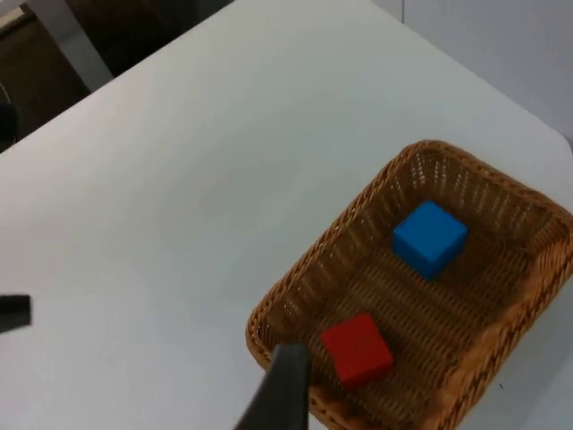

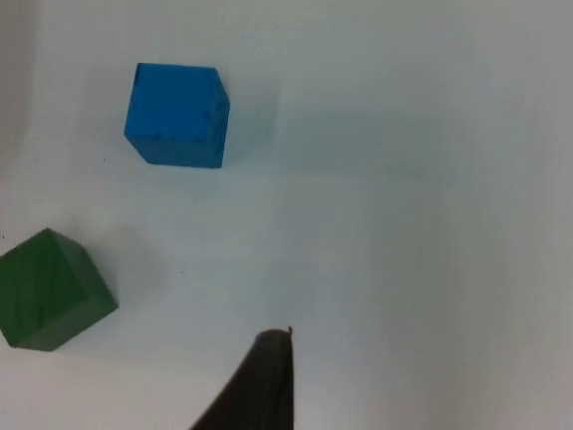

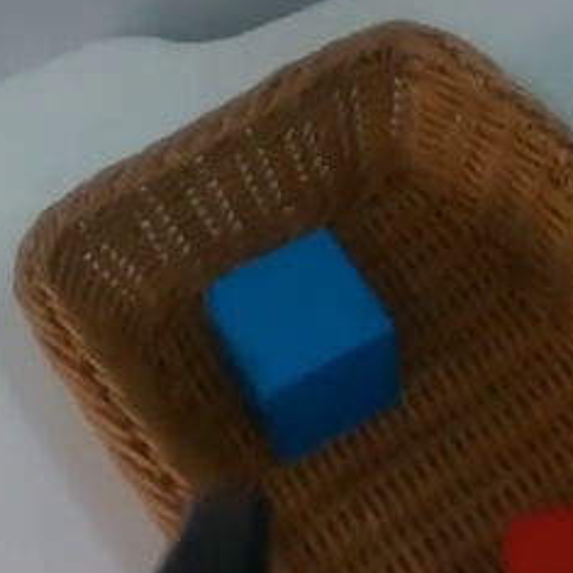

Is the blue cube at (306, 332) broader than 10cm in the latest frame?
no
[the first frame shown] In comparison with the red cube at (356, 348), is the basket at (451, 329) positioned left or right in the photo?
right
